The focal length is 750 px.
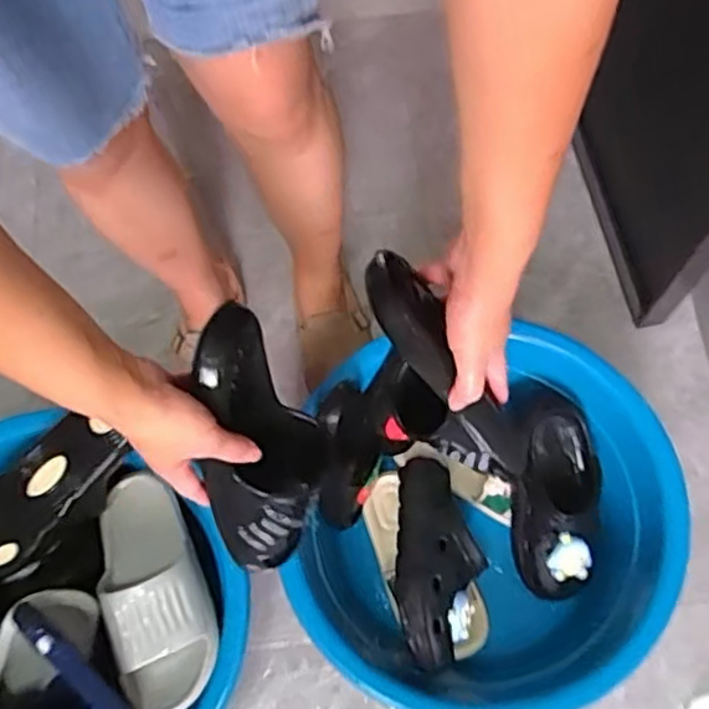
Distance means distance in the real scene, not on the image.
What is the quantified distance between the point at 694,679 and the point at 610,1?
84.9cm

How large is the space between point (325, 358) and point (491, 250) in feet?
1.922

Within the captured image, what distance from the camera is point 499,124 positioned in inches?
15.95

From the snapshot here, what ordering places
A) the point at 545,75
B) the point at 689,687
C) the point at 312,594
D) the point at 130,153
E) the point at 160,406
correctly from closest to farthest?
the point at 545,75, the point at 160,406, the point at 130,153, the point at 312,594, the point at 689,687

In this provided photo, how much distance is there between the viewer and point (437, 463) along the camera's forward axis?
94.1cm

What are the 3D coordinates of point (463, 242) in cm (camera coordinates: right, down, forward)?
(7.2, -7.3, 49.9)

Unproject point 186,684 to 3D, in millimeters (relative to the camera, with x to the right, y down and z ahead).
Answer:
(-178, 350, 784)

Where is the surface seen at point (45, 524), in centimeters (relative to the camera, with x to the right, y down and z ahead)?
(-35.1, 19.4, 85.4)

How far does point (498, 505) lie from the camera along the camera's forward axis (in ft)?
3.138

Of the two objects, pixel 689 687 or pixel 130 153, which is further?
pixel 689 687

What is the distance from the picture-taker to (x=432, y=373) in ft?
1.780

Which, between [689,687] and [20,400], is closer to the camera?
[689,687]

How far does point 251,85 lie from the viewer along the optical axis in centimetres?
65.0

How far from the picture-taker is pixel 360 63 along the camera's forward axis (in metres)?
1.296

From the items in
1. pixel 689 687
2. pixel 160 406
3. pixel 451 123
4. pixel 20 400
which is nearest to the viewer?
pixel 160 406

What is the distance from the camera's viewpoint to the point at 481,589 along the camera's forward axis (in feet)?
3.131

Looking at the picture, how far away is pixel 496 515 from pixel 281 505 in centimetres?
44.8

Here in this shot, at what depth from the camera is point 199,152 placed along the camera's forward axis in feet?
3.817

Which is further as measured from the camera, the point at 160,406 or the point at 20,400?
the point at 20,400

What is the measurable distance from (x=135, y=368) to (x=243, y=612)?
1.398 feet

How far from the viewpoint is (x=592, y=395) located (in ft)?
2.968

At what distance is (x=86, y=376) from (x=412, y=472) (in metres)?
0.546

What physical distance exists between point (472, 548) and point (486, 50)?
24.10 inches
